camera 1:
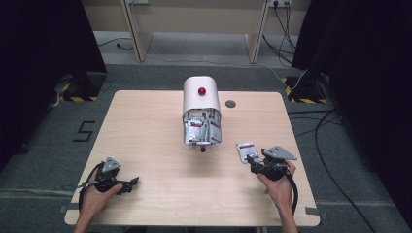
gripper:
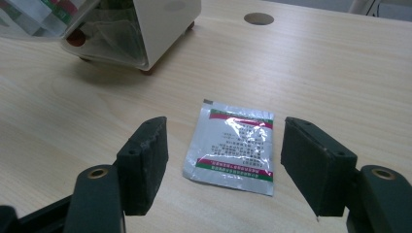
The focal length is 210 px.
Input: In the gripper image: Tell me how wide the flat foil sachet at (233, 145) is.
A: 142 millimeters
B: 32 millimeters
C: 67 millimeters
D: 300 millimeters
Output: C
